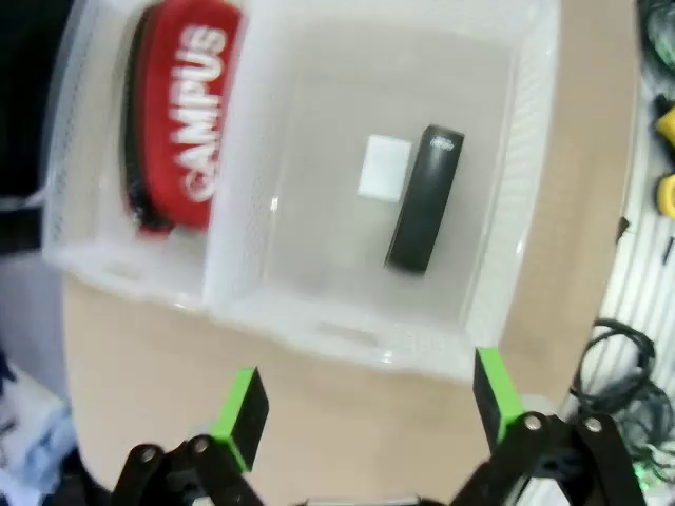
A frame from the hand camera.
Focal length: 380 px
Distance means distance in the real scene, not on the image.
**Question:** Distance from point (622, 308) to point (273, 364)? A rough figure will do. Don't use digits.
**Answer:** forty-five centimetres

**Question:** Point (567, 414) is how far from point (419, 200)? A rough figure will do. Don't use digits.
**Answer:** forty centimetres

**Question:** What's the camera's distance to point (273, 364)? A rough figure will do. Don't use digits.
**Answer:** thirty-six centimetres

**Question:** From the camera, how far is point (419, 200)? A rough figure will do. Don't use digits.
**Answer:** twenty-six centimetres

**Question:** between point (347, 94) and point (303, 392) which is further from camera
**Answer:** point (303, 392)

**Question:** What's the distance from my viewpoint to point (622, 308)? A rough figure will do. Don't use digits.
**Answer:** forty-one centimetres

